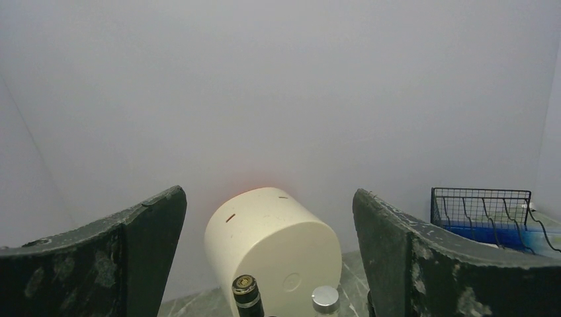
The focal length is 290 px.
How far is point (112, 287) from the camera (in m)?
0.08
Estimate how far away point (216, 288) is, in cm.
70.7
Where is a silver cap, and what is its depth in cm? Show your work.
Pixel: (324, 294)
Endpoints: (312, 301), (338, 298)
Size in pixels = sqrt((338 - 312)**2 + (301 - 298)**2) = 26 px
Real size ~ 3.2 cm
Distance = focal length * real size / size in pixels = 290 * 3.2 / 26 = 35.7 cm
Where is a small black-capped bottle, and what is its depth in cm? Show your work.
Pixel: (244, 285)
Endpoints: (235, 300), (259, 294)
Size in pixels = sqrt((259 - 235)**2 + (300 - 294)**2) = 25 px
Real size ~ 2.8 cm
Distance = focal length * real size / size in pixels = 290 * 2.8 / 25 = 32.5 cm
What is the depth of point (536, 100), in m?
0.73
